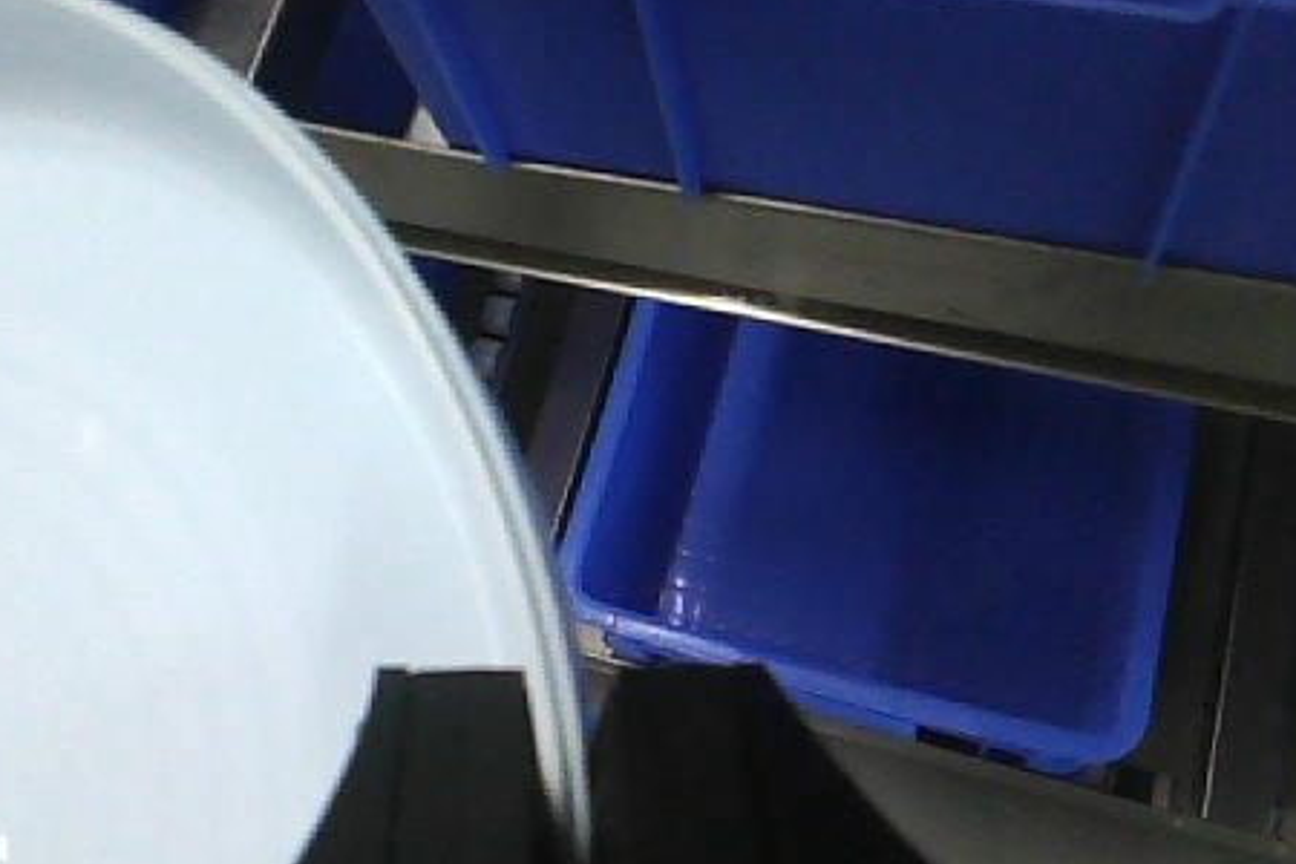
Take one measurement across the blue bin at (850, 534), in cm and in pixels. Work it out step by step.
Actual size ≈ 37.9 cm
Edges: (583, 481), (1165, 597)
Apparent size = √((1165 - 583)² + (597 - 481)²) = 593 px
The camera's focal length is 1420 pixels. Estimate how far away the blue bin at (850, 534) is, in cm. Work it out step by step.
Depth = focal length · actual size / apparent size = 1420 · 37.9 / 593 = 90.8 cm
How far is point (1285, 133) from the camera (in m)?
0.329
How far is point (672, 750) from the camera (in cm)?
10.0
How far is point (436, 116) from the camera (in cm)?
46.4
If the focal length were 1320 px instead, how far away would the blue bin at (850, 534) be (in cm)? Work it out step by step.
Depth = focal length · actual size / apparent size = 1320 · 37.9 / 593 = 84.4 cm
